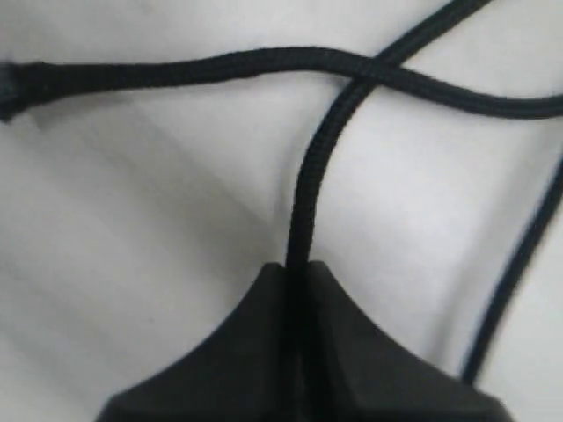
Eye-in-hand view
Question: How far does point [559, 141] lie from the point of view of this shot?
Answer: approximately 14.9 centimeters

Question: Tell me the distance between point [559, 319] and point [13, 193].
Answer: approximately 19.4 centimeters

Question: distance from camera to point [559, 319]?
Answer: approximately 16.2 centimeters

